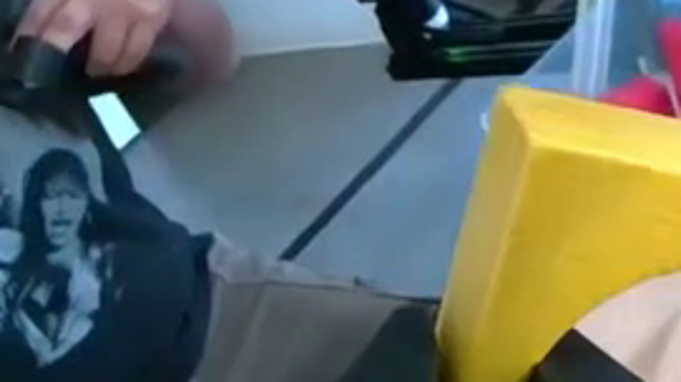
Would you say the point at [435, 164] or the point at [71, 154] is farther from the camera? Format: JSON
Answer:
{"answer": "point at [435, 164]"}
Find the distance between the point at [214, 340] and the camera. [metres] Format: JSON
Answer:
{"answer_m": 0.69}
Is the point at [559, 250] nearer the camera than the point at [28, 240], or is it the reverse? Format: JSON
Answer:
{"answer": "point at [559, 250]"}
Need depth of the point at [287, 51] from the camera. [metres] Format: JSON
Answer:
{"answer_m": 3.78}
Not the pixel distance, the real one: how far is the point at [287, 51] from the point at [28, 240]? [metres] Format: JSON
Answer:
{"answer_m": 3.27}
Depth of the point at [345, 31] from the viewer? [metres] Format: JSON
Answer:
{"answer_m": 3.54}
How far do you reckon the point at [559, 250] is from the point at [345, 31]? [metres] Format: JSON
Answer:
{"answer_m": 3.53}
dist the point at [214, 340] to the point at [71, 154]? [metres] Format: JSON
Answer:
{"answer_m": 0.20}
